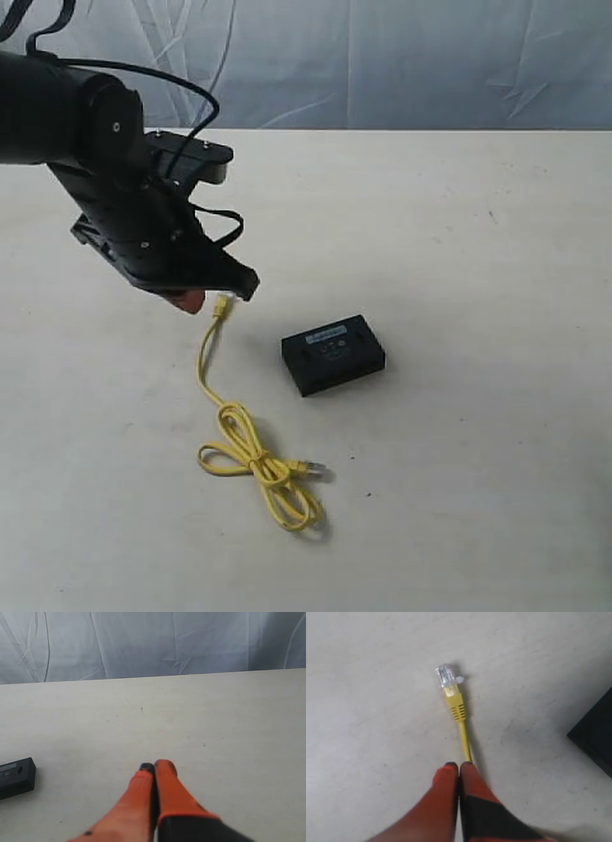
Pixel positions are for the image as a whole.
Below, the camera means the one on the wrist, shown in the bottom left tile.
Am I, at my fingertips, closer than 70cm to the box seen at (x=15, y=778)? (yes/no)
yes
